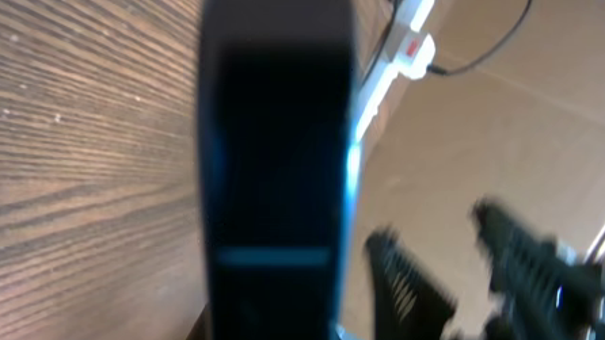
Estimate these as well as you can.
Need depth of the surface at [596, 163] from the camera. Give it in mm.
838
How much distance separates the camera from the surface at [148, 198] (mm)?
254
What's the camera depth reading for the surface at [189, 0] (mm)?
196
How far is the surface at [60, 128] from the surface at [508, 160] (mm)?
862
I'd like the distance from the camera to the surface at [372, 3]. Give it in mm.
431
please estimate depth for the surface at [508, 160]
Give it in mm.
877
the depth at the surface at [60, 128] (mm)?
168
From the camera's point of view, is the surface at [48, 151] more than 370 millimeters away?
No.
